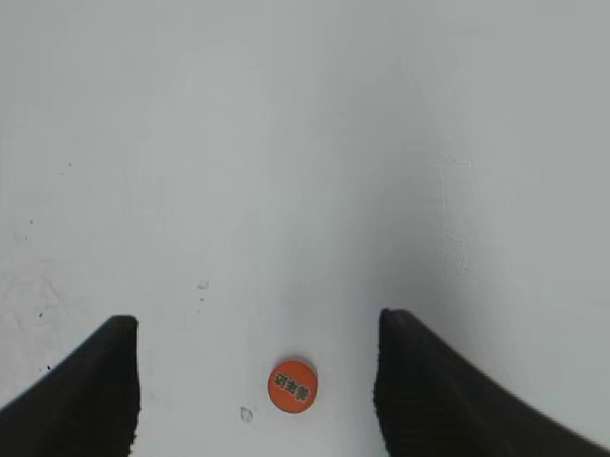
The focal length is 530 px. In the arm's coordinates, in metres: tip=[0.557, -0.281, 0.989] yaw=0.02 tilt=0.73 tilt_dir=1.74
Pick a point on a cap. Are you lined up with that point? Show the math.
Cap: pixel (293, 385)
Going straight down, the gripper lands at: (299, 385)
Gap right in the picture ≈ -0.004 m
Gap up in the picture ≈ 0.000 m
Picture right, in the arm's axes = (cos(yaw), sin(yaw)) = (cos(0.02), sin(0.02)) = (1.000, 0.020)
Picture up, in the arm's axes = (-sin(yaw), cos(yaw)) = (-0.020, 1.000)
Move = gap right × picture right + gap up × picture up = -0.004 × (1.000, 0.020) + 0.000 × (-0.020, 1.000) = (-0.004, 0.000) m
Target = tip + move = (0.557, -0.281) + (-0.004, 0.000) = (0.553, -0.281) m
Length of the move = √((-0.004)² + 0.000²) = 0.004 m
Lined up (within 0.02 m)? 0.004 < 0.02, so yes
